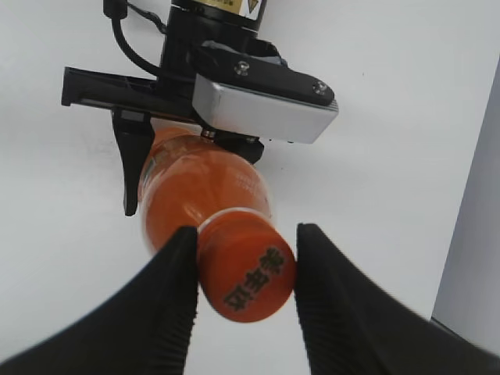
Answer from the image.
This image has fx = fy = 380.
gap fingertips the orange cap @ [248, 278] (centimeters): 1
